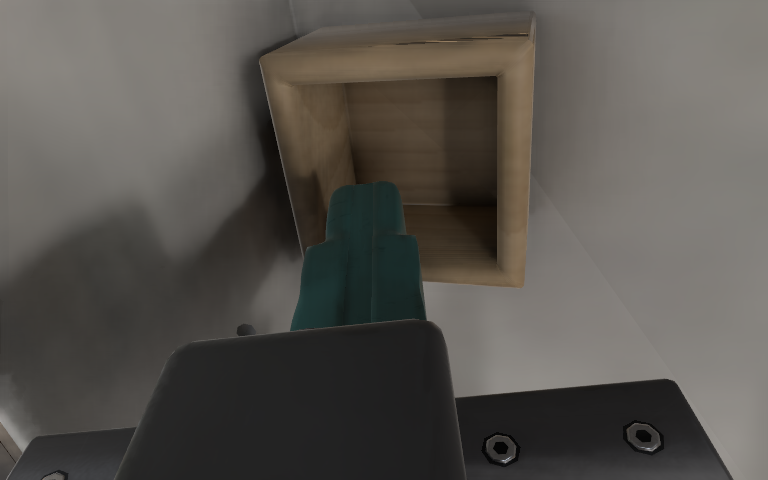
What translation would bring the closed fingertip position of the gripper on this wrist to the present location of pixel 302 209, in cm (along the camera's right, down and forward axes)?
(-2.4, -0.5, 1.8)

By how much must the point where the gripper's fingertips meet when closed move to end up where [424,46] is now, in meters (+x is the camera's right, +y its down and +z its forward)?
(0.015, -0.048, -0.018)

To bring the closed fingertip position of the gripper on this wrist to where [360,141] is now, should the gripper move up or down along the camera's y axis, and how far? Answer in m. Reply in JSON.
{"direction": "up", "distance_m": 0.034}

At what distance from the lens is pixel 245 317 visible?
175 millimetres

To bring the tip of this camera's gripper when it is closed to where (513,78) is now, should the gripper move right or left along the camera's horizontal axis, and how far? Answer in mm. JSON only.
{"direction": "right", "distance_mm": 39}

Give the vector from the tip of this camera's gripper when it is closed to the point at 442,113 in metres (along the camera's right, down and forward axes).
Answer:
(0.026, -0.042, 0.034)

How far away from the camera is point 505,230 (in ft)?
0.53

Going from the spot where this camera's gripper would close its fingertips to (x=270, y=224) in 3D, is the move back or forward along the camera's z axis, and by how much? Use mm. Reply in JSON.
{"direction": "forward", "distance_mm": 30}

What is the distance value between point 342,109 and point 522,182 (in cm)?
8.1

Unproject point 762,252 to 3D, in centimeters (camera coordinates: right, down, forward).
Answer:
(14.5, 0.5, 19.7)

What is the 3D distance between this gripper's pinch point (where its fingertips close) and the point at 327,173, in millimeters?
38

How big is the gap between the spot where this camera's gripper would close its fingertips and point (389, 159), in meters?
0.06

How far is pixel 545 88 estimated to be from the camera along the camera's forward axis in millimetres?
187

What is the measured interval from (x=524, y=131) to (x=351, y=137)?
83 millimetres

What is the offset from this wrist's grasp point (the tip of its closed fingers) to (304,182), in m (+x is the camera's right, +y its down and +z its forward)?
(-0.023, -0.014, 0.014)

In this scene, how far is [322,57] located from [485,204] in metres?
0.09

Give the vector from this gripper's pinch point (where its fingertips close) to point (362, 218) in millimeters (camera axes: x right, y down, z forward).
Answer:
(-2, 0, -24)

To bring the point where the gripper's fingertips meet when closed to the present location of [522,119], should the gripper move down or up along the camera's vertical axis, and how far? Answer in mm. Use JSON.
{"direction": "up", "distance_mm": 28}

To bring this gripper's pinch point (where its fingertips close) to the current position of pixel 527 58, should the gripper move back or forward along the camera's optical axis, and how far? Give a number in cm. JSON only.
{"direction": "back", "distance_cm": 2.4}

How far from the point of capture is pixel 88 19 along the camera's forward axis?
0.11 meters
